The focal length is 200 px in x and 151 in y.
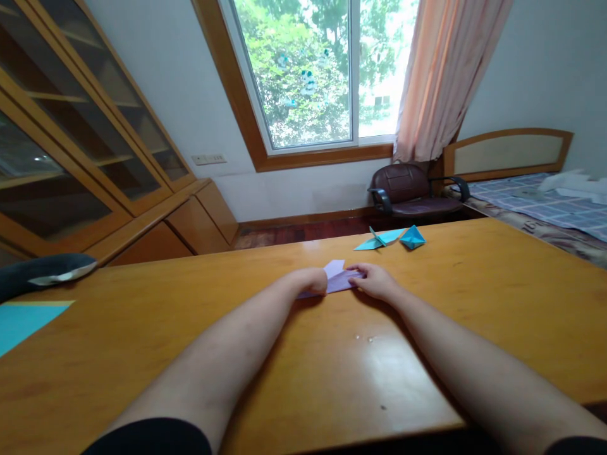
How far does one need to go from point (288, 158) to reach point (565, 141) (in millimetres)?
2320

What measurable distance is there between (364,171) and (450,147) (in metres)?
0.697

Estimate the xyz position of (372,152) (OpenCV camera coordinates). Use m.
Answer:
(0.587, -0.845, 1.635)

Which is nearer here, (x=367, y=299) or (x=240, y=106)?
(x=367, y=299)

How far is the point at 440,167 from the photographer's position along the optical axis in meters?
1.593

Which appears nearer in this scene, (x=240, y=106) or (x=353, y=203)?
(x=240, y=106)

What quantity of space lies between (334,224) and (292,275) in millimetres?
1661

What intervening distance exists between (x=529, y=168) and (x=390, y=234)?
2100 millimetres

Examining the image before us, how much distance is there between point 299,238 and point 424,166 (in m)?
1.365

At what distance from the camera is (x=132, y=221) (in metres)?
0.983

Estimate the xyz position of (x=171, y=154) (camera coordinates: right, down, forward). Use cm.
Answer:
(-99.9, -74.6, 159.0)

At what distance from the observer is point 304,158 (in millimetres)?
1645

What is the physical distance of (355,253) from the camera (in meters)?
0.541

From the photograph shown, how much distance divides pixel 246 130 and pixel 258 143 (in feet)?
0.447

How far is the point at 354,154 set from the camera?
161.6 cm

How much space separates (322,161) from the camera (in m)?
1.686

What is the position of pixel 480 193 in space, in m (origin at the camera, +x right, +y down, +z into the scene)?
(1.340, -0.344, 1.397)

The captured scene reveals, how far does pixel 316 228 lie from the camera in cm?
189.7

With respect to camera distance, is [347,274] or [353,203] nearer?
[347,274]

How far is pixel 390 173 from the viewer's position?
160.7 cm

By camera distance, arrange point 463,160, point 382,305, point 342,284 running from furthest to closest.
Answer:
point 463,160 > point 342,284 > point 382,305

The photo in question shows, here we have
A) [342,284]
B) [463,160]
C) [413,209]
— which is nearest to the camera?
[342,284]

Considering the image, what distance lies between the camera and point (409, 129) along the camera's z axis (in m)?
1.436
